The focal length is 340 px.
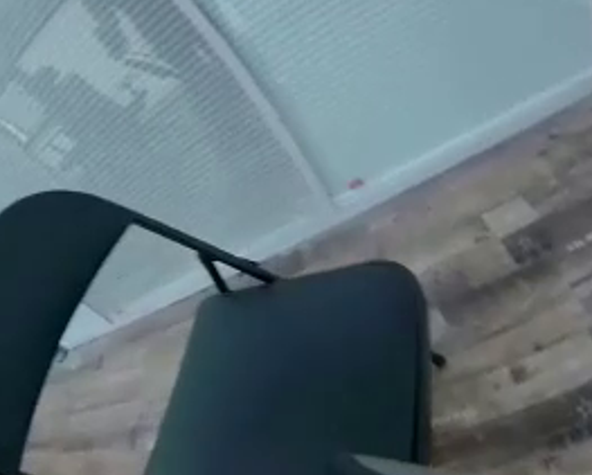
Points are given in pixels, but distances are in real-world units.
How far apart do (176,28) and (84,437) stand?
5.216 ft

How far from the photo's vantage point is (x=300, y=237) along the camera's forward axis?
131.4 centimetres

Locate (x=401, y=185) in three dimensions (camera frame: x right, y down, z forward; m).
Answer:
(0.360, -0.176, 1.229)

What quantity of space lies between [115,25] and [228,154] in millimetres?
506

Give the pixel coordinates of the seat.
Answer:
(298, 397)

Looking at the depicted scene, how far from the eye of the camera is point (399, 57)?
3.268ft

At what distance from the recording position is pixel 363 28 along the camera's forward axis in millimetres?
934

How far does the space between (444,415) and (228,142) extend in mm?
939

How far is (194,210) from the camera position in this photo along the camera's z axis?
1.19 meters

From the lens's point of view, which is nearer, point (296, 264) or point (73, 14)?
point (73, 14)

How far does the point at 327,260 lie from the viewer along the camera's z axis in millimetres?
1202

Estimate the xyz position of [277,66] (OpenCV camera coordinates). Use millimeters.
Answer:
(-28, -479, 954)

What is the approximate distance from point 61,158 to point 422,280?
3.878 feet

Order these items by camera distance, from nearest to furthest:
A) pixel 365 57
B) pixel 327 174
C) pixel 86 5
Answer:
1. pixel 86 5
2. pixel 365 57
3. pixel 327 174

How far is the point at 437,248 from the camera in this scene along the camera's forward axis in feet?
3.41

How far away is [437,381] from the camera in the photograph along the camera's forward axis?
0.80m

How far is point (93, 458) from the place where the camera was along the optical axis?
1.02 meters

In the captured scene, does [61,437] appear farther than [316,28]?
Yes
